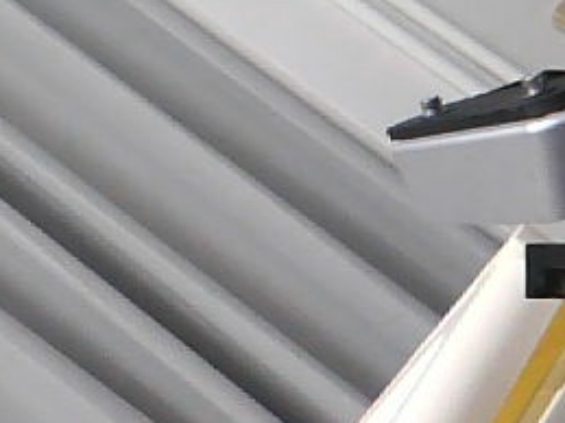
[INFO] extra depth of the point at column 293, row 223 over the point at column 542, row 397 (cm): 65.4
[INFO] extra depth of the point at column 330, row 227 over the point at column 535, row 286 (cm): 74.0
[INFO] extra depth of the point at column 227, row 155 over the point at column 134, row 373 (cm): 17.5
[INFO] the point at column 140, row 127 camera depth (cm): 106.8
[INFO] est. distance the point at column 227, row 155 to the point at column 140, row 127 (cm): 9.3
